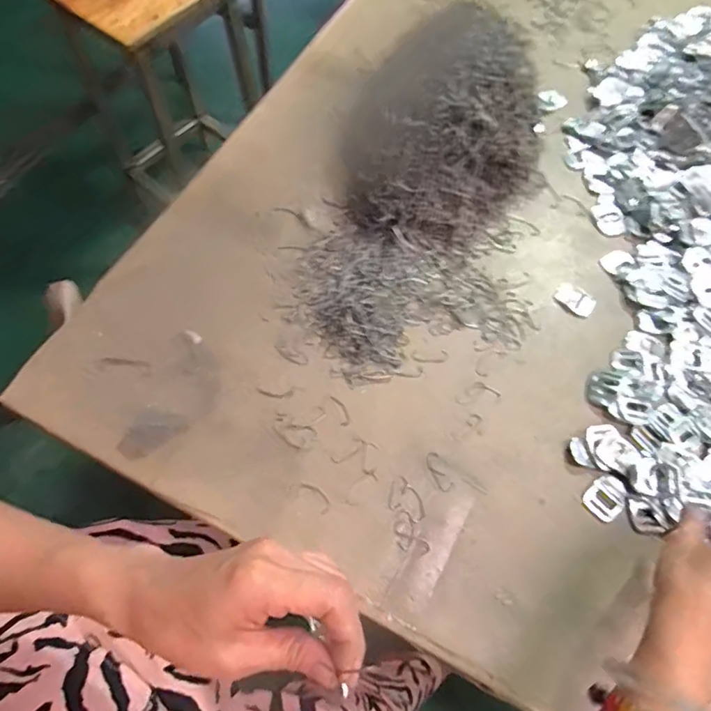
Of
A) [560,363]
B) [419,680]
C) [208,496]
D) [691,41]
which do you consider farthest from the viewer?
[419,680]

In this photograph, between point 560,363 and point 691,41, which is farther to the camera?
point 691,41

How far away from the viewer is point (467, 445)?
1.503 feet

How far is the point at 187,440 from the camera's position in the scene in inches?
17.66

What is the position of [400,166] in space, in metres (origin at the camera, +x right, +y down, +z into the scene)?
(0.046, -0.194, 0.517)

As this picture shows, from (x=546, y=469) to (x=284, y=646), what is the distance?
0.289 meters

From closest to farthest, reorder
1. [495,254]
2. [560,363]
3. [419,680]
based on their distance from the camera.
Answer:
[560,363], [495,254], [419,680]

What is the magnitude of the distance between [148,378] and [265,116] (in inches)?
13.89

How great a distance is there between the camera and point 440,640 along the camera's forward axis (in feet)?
1.276

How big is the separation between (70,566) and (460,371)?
0.350 meters

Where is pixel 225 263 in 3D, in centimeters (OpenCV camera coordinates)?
(-13.5, -9.6, 52.4)

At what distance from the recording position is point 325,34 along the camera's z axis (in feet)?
2.245

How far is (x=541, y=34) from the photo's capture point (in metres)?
0.705

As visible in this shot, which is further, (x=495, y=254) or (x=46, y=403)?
(x=495, y=254)

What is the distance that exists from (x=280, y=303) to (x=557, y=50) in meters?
0.548

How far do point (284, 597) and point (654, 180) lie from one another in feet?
1.967

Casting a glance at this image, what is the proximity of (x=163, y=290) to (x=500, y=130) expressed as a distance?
1.239 ft

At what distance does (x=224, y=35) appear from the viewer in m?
1.348

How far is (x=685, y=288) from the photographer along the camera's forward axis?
20.67 inches

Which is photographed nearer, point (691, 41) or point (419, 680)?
point (691, 41)

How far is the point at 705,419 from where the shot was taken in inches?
18.42

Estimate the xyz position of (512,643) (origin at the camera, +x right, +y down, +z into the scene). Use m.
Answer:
(0.122, 0.224, 0.392)

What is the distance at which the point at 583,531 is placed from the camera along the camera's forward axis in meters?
0.435
